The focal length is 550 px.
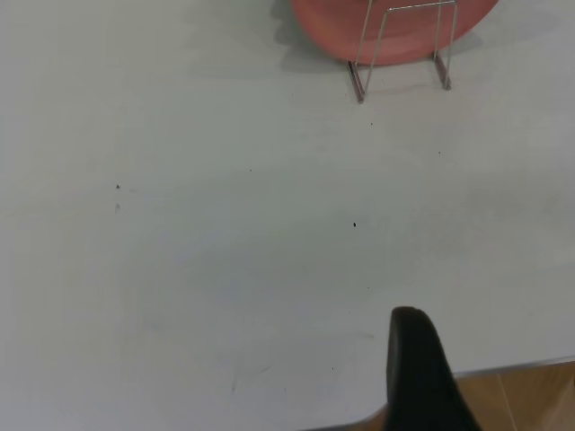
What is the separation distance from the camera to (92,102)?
0.55m

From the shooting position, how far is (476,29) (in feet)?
1.84

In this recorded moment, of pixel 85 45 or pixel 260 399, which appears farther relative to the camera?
pixel 85 45

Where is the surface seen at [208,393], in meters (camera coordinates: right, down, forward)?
(-0.064, 0.129, 0.416)

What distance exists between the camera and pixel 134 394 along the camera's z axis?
419 mm

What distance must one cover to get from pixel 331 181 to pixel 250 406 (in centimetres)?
20.2

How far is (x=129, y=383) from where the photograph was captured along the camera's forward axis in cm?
42.2

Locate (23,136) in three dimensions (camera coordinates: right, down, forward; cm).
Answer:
(-25.7, -8.1, 53.0)

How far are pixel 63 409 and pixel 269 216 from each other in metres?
0.22

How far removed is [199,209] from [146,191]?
0.171ft

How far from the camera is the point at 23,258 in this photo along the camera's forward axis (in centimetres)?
47.3

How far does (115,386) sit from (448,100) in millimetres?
386

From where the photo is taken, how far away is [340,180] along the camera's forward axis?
492 mm

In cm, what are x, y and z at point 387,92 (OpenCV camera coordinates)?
(9.1, -12.5, 53.3)

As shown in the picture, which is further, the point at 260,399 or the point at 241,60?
the point at 241,60

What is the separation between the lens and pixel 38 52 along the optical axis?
1.895 feet

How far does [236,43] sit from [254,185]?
17.1 centimetres

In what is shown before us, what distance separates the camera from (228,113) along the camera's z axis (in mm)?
531

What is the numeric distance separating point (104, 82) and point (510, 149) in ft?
1.30

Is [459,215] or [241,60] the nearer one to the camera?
[459,215]

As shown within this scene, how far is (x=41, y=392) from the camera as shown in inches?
16.65
